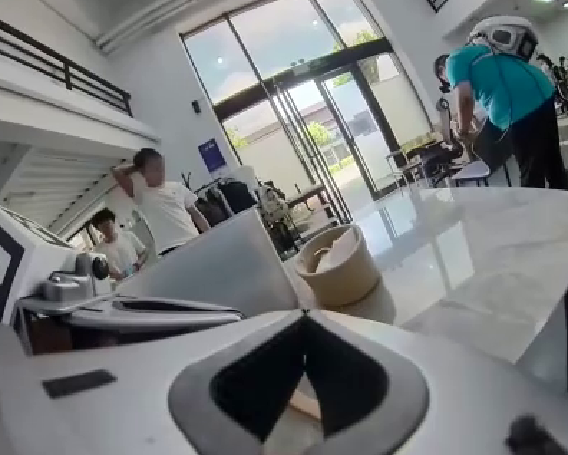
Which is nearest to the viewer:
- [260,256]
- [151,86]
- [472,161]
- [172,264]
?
[172,264]

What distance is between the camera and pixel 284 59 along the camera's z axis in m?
3.207

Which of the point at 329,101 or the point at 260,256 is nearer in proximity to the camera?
the point at 260,256

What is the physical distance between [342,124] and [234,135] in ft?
6.153

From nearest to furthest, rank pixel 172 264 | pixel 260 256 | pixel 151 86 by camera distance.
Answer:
pixel 172 264, pixel 260 256, pixel 151 86

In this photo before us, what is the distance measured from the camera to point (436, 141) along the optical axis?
276.7 centimetres

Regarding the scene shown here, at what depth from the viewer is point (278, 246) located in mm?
3269

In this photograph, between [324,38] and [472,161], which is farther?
[324,38]

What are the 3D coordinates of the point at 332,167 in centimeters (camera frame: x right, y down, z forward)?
(82.5, -103.8, 356.9)

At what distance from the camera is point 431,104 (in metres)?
3.049

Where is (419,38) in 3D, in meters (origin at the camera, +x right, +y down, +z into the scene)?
(2.532, -3.604, 2.743)

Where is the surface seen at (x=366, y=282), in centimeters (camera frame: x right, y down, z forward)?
(14.8, 10.1, 37.2)

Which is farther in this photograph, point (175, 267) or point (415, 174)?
point (415, 174)

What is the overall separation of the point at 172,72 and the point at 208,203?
8.062 ft

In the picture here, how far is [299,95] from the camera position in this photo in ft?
10.985

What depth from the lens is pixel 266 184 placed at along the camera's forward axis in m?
3.181

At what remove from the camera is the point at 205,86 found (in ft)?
10.701

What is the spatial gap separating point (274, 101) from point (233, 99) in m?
0.717

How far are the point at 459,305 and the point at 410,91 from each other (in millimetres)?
4635

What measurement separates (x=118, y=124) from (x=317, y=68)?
10.595ft

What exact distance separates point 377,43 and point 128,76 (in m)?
4.690

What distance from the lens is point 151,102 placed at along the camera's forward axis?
3.025 m

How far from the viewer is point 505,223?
29.6cm
